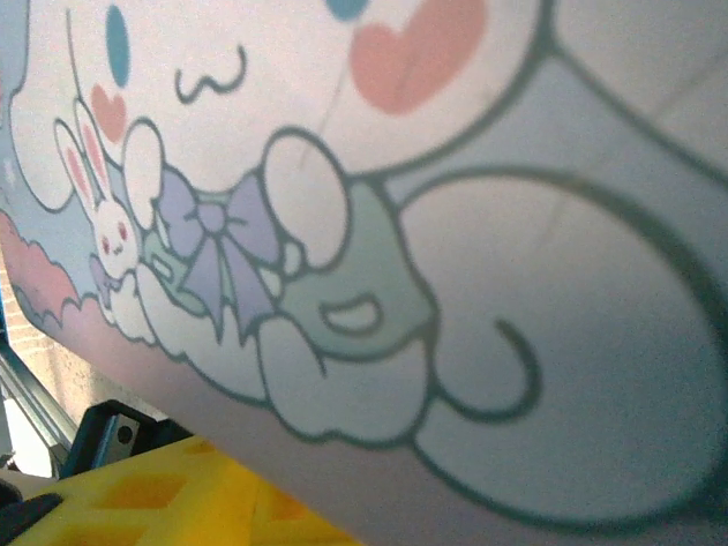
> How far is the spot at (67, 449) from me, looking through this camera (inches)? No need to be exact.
16 in
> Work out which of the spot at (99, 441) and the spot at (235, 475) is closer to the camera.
the spot at (235, 475)
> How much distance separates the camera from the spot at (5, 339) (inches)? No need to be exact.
20 in
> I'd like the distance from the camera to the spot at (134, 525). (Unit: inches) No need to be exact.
2 in
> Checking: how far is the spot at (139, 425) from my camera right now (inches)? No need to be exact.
6 in
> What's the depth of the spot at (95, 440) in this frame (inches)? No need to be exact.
6 in
